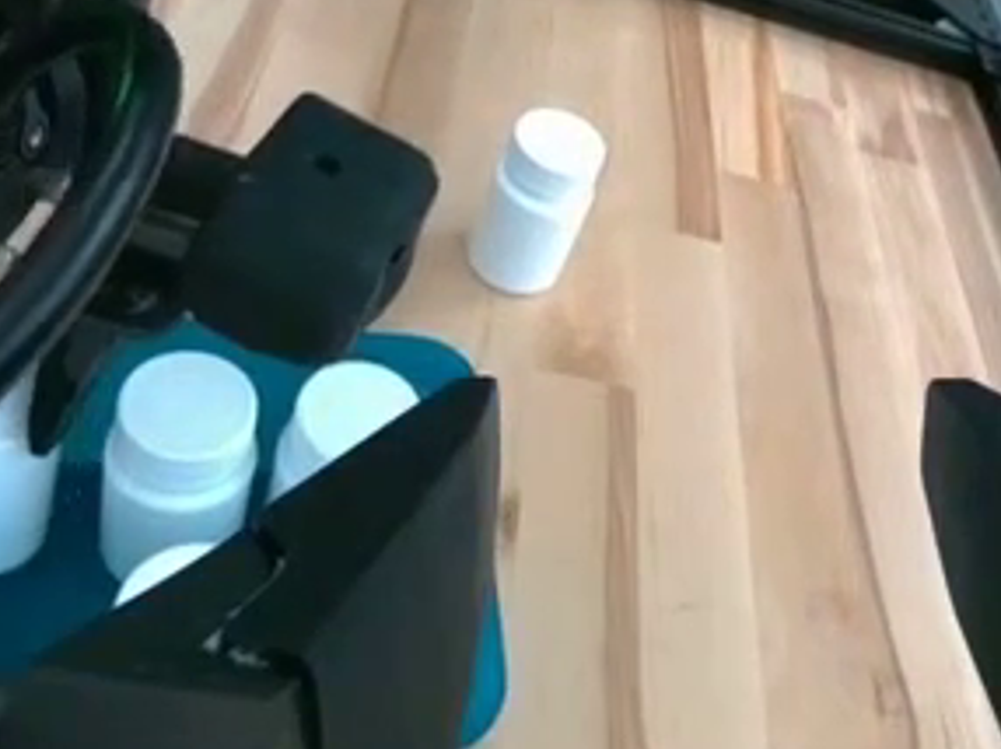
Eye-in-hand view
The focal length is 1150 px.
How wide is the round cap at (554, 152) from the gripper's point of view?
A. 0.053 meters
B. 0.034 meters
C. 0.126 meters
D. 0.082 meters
B. 0.034 meters
